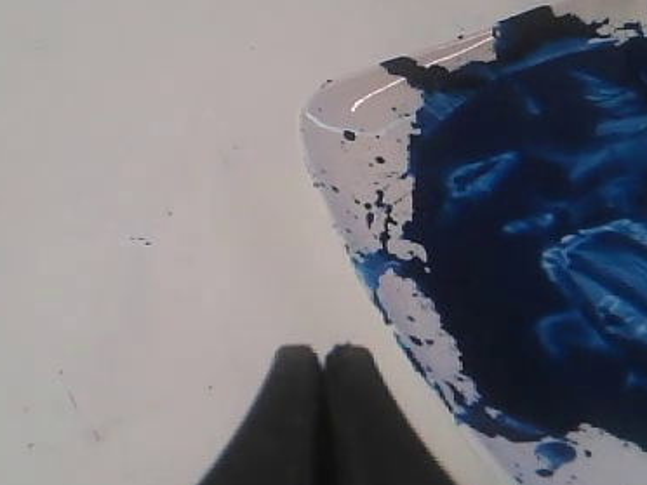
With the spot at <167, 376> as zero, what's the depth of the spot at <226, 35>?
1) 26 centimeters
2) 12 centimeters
2

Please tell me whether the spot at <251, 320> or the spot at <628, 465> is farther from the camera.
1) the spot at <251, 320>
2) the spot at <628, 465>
1

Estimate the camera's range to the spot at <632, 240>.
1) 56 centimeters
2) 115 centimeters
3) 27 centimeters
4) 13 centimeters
3

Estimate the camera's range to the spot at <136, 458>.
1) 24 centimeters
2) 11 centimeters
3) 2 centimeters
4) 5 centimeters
1

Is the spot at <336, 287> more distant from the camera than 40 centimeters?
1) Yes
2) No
2

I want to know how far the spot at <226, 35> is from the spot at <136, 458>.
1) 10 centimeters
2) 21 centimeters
2

